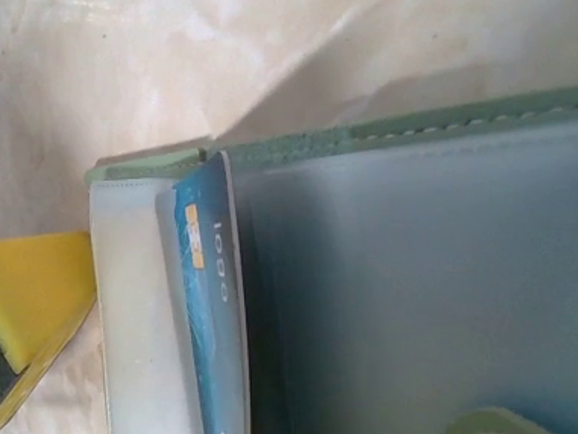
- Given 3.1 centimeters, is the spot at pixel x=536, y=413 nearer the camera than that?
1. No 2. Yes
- 1.
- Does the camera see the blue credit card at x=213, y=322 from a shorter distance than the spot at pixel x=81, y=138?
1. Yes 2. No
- 1.
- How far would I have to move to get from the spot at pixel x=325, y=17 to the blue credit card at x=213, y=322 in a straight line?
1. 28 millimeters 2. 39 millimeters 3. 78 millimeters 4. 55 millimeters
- 4.
